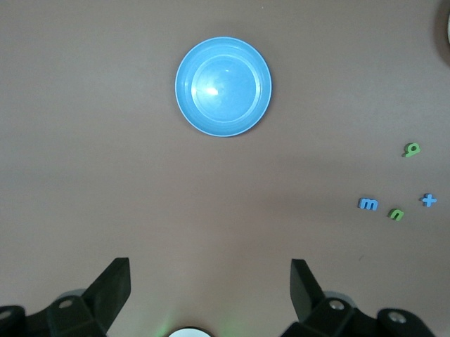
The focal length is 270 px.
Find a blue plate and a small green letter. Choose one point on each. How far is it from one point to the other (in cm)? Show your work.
Blue plate: at (222, 81), depth: about 57.5 cm
Small green letter: at (396, 214), depth: about 61.6 cm
Gap across the image: about 49.0 cm
Depth gap = 61.6 - 57.5 = 4.1 cm
Distance = sqrt(gap across the image^2 + depth gap^2) = sqrt(49.0^2 + 4.1^2) = 49.2 cm
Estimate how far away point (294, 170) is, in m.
0.611
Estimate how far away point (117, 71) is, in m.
0.584
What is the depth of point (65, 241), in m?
0.667
